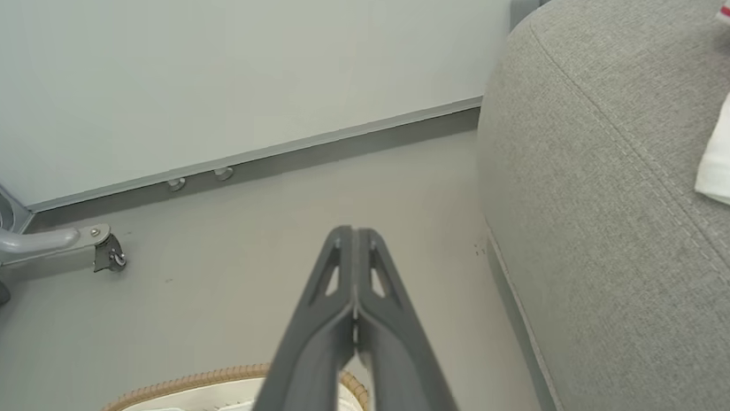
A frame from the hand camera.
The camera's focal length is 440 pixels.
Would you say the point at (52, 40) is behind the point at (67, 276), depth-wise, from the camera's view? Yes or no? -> No.
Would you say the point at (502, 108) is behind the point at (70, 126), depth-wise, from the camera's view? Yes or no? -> No.
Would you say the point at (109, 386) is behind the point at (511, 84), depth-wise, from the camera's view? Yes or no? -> Yes.
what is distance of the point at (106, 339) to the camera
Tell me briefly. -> It's 0.613 meters away.
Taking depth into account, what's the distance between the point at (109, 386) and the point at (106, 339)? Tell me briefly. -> It's about 0.080 meters.
